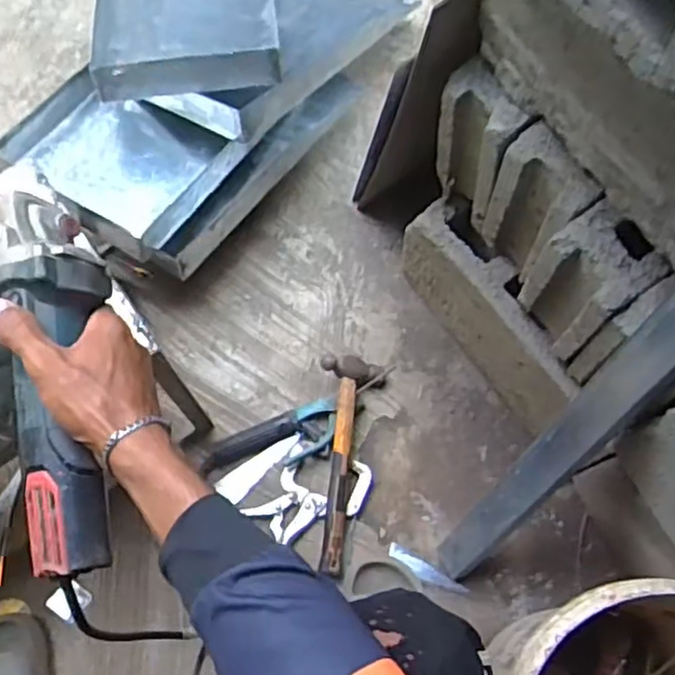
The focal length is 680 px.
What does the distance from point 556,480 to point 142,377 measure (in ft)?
1.607

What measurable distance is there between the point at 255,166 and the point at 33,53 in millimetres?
529

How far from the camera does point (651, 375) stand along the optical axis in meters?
0.616

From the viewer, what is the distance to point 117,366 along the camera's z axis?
1.407 ft

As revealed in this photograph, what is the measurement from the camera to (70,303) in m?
0.459

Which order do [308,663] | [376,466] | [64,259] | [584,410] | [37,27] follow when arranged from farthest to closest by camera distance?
[37,27]
[376,466]
[584,410]
[64,259]
[308,663]

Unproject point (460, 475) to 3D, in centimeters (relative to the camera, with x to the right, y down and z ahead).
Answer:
(18.2, 21.3, 99.8)

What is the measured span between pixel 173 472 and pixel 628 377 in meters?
0.440

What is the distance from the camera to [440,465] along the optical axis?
1.005 metres

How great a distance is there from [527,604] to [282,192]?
29.73 inches

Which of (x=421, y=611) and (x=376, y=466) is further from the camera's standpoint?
(x=376, y=466)

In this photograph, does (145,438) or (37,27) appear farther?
(37,27)

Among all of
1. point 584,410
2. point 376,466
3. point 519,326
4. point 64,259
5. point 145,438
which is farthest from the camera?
point 376,466

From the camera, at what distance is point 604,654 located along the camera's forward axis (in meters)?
0.757

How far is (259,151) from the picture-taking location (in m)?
1.131

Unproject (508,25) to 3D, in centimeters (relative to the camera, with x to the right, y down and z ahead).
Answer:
(15.5, -27.6, 68.8)

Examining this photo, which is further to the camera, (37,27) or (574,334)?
(37,27)

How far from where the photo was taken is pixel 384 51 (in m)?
1.228

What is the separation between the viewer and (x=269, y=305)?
1.098 m

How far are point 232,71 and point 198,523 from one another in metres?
0.791

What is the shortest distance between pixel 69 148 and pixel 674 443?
0.908 metres

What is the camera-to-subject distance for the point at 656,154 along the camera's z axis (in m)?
0.600

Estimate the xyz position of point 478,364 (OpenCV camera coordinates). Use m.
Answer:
(0.208, 0.050, 1.028)
